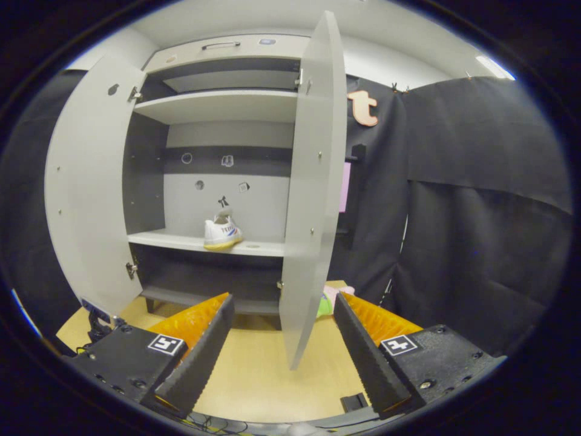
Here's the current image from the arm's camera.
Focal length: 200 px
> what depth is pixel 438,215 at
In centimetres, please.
Around 80.5 cm.
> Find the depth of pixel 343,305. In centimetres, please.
Around 12.2 cm.
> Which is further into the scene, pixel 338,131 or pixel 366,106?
Pixel 366,106.
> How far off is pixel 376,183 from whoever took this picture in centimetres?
Around 99.1 cm.
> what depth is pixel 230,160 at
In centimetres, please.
Around 65.3 cm.
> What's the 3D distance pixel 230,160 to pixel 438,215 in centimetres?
Around 103.6 cm.
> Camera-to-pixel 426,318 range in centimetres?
Around 78.4 cm.
